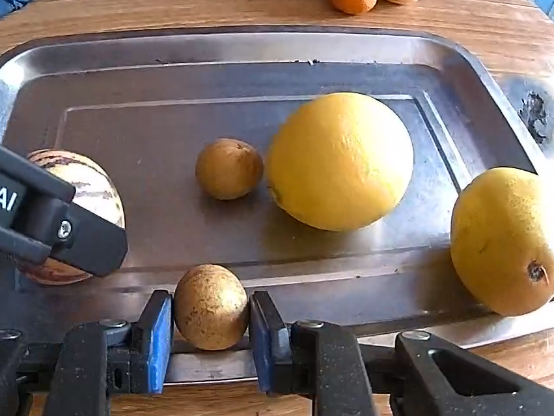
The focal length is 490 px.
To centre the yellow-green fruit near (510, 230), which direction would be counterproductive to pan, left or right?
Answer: left
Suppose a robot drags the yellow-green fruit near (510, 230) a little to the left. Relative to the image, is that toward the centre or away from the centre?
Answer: toward the centre
